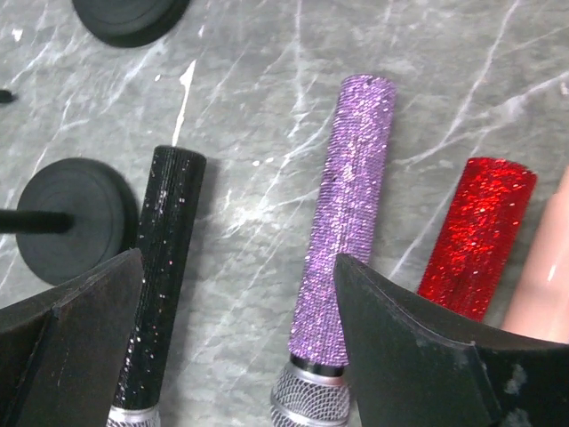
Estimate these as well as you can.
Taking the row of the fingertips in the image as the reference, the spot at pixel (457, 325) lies below it.
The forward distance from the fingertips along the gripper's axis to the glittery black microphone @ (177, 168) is 4.7 in.
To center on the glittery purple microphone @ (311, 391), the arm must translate right.
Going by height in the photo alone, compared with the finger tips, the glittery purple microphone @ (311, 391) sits lower.
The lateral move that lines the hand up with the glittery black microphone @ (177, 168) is 1.9 in to the left.
